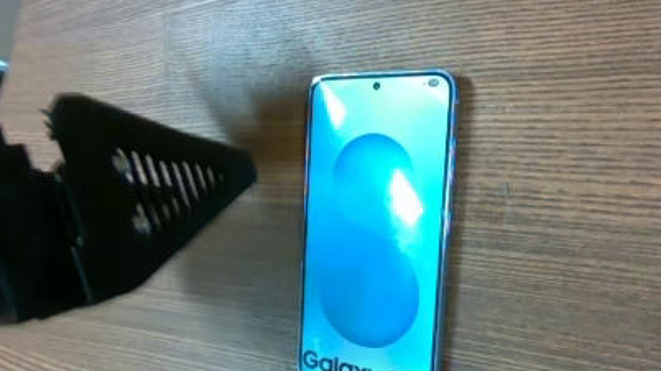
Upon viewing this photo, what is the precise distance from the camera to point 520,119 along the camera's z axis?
20.9cm

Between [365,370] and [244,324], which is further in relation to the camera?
[244,324]

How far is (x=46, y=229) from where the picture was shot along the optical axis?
0.571 feet

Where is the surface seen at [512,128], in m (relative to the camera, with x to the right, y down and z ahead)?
(0.072, -0.022, 0.210)

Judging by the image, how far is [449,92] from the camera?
0.214 m

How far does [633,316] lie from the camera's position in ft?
0.615

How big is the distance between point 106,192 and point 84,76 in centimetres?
19.7

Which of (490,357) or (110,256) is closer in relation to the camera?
(110,256)

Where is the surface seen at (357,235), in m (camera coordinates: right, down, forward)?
(0.012, 0.022, 0.236)

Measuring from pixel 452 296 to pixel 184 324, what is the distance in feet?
0.519

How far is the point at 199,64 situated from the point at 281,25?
56mm

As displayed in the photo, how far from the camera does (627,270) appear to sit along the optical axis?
7.43 inches

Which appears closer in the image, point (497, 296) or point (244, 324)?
point (497, 296)

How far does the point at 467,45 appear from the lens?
0.721 feet

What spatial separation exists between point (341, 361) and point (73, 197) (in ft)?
0.444

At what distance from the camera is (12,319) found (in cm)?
17.0

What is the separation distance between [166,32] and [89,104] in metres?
0.143

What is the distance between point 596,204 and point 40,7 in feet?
1.184

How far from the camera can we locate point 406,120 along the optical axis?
8.79 inches

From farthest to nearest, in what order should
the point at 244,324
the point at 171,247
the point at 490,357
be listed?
the point at 244,324, the point at 490,357, the point at 171,247

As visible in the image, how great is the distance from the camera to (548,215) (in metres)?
0.203

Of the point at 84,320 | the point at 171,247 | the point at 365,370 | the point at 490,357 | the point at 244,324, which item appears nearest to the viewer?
the point at 171,247

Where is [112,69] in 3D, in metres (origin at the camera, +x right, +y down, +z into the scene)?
(-0.131, -0.069, 0.330)
